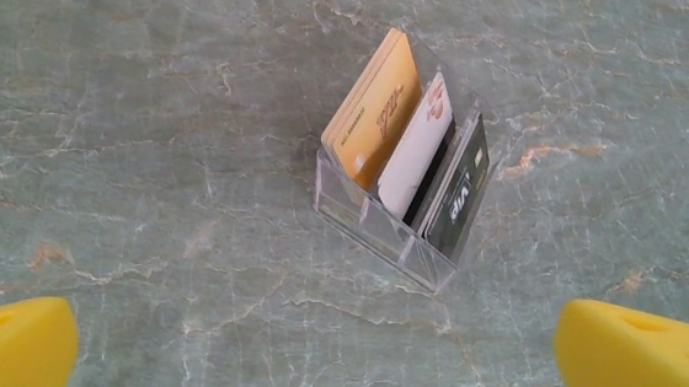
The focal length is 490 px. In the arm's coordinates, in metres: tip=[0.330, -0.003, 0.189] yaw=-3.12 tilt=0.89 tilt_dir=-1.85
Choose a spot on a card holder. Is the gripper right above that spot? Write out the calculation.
Card holder: at (353, 209)
Going straight down, the gripper lands at: (203, 331)
Offset right in the image ~ 0.071 m
Offset up in the image ~ 0.061 m
Image right, in the arm's axes = (cos(yaw), sin(yaw)) = (cos(-3.12), sin(-3.12)) = (-1.000, -0.022)
Image up, in the arm's axes = (-sin(yaw), cos(yaw)) = (0.022, -1.000)
Move = offset right * image right + offset up * image up = 0.071 * (-1.000, -0.022) + 0.061 * (0.022, -1.000) = (-0.070, -0.063) m
Target = tip + move = (0.330, -0.003) + (-0.070, -0.063) = (0.260, -0.066) m
Distance to move = sqrt((-0.070)**2 + (-0.063)**2) = 0.094 m
Lined up (within 0.02 m)? 0.094 >= 0.02, so no
